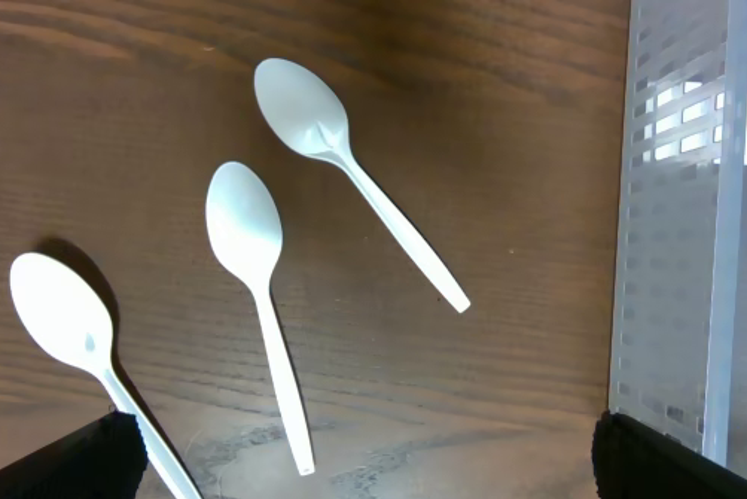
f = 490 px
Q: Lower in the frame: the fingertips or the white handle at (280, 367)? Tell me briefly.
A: In the frame, the fingertips appear lower than the white handle at (280, 367).
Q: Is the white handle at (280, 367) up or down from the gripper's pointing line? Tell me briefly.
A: You'd move down.
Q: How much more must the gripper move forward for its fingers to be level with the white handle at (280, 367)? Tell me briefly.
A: Approximately 13.6 centimetres.
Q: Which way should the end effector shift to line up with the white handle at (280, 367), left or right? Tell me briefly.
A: The white handle at (280, 367)? left.
